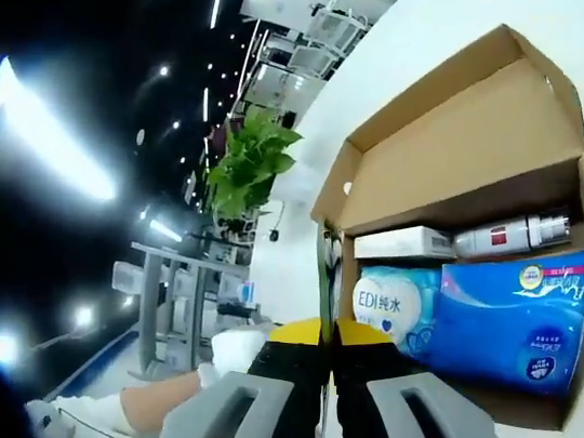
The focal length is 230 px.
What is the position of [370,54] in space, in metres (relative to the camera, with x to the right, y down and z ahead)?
(0.219, -0.501, 0.529)

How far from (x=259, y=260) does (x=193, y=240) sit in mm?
1564

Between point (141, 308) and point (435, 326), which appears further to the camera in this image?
point (141, 308)

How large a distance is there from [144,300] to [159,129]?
264.6 centimetres

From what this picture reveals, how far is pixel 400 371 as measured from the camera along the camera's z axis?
2.27 inches

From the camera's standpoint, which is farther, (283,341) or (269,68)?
(269,68)

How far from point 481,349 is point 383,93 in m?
0.504

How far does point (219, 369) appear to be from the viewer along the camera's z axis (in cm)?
19.1

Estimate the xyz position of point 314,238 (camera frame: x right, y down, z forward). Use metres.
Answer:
(0.060, 0.053, 0.621)

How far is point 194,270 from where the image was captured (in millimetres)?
2228

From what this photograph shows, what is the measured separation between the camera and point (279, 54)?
4.744m

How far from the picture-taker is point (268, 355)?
2.97 inches

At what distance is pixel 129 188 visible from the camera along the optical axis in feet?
8.882

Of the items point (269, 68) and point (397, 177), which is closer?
point (397, 177)

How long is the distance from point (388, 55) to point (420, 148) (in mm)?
411

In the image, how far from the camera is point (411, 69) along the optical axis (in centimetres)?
33.3

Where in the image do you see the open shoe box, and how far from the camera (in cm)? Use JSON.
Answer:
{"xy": [466, 148], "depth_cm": 13.9}

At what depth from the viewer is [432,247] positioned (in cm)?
18.4
